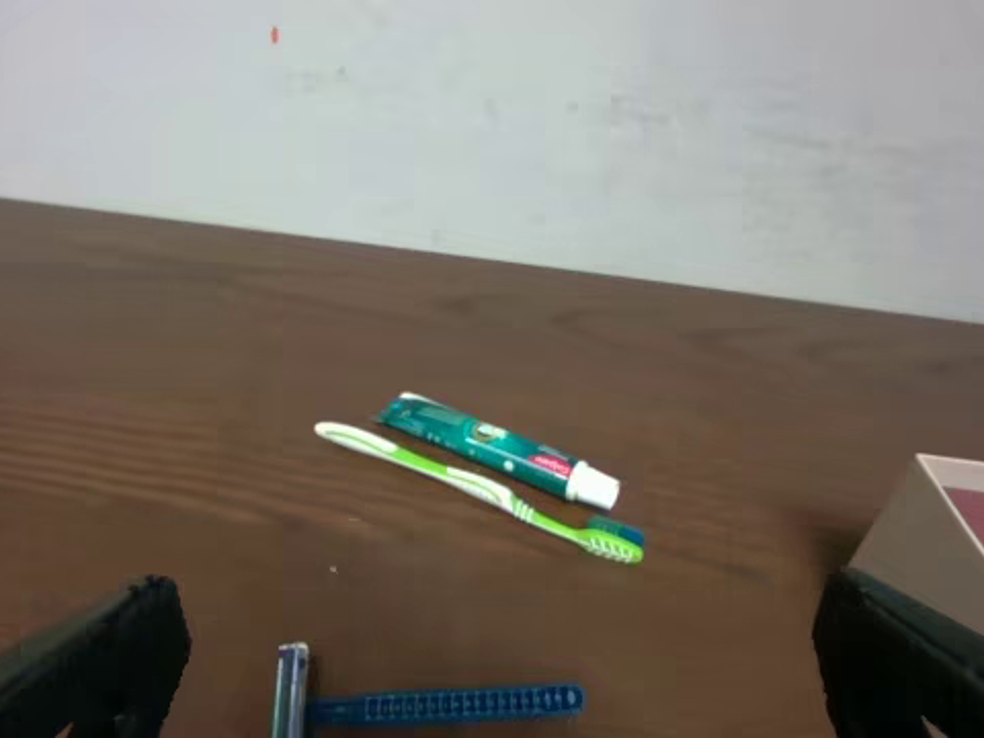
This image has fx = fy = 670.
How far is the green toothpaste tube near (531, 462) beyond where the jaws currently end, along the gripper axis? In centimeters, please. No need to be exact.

About 22 centimeters.

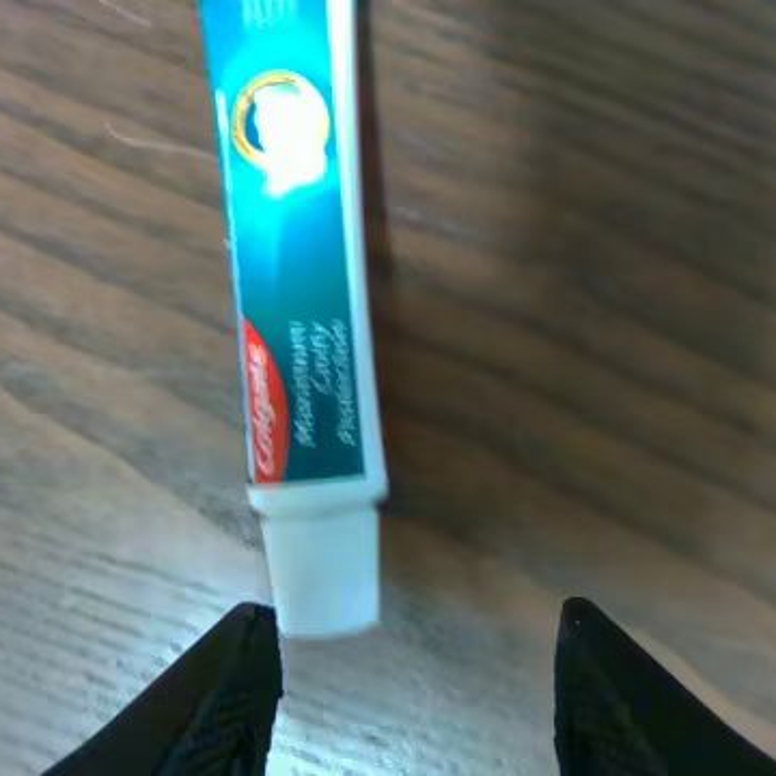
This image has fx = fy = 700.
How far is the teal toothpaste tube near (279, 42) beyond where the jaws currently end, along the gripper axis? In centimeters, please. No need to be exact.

About 5 centimeters.

